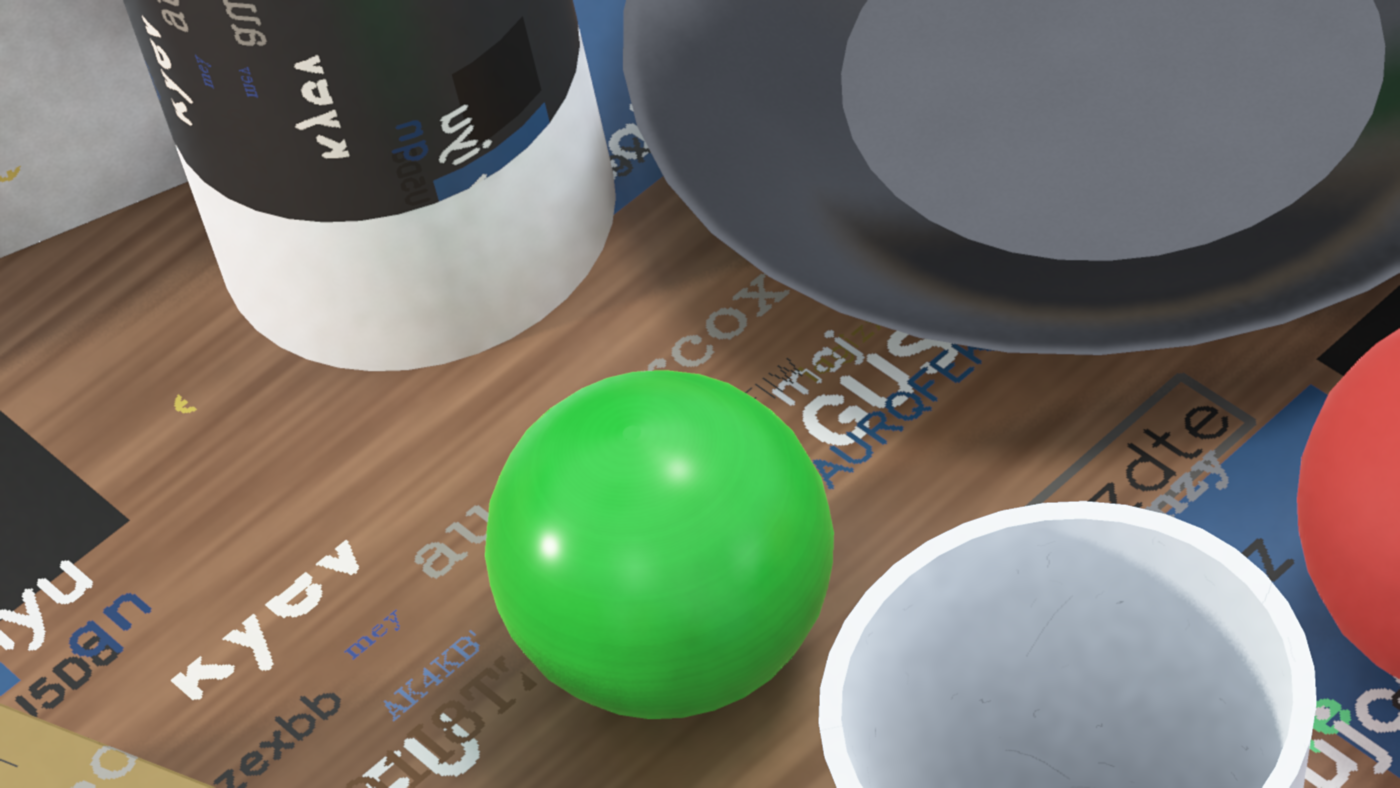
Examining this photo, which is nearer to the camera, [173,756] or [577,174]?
[173,756]

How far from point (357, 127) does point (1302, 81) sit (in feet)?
0.586

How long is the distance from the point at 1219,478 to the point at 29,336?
0.738ft

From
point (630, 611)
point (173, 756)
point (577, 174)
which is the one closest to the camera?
point (630, 611)

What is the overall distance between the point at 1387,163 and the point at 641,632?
17.5cm

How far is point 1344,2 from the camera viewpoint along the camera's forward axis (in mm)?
705

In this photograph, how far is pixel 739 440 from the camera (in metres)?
0.594

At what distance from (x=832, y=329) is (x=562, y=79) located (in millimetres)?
66

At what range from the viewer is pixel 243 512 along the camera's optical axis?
0.668m

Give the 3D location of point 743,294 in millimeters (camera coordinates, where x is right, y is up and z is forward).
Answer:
(8, 18, 684)

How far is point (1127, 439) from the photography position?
2.130ft

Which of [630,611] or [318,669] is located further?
[318,669]

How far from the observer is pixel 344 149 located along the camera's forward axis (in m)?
0.641

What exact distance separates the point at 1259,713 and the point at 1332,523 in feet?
0.207

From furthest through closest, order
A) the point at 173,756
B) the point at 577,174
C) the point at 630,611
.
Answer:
the point at 577,174 > the point at 173,756 > the point at 630,611

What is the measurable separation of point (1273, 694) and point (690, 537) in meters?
0.108

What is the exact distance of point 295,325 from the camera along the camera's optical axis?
2.239ft

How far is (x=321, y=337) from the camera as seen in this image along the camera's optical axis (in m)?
0.682

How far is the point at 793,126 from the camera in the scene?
698mm

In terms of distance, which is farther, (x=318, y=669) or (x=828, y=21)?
(x=828, y=21)

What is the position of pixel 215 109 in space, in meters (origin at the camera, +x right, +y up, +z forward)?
(-0.083, 0.049, 0.642)

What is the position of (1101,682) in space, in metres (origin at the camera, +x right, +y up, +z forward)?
(0.058, -0.042, 0.545)

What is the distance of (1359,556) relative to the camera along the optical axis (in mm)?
573
